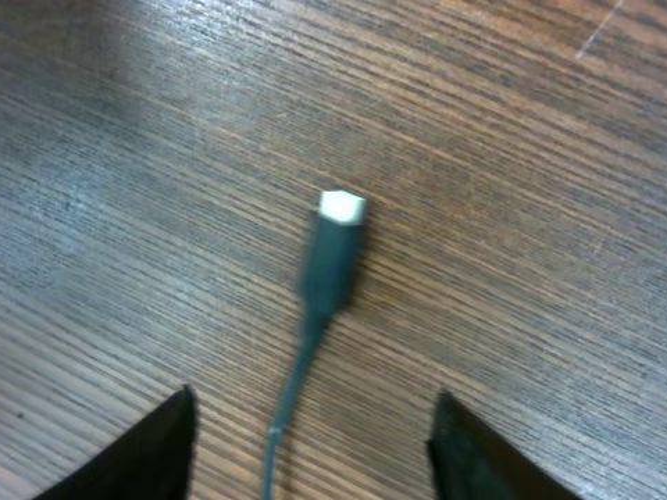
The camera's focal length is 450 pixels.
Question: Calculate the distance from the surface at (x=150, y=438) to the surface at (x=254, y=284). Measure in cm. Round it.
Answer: I get 6 centimetres.

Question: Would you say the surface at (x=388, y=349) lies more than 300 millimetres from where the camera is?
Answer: nope

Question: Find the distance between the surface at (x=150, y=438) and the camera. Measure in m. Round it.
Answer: I'd say 0.07 metres.

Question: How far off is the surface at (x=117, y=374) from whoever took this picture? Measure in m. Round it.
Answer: 0.15 metres.

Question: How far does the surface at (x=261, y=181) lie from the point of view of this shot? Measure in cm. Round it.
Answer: Roughly 11 centimetres.

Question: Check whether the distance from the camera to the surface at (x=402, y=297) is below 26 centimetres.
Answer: yep

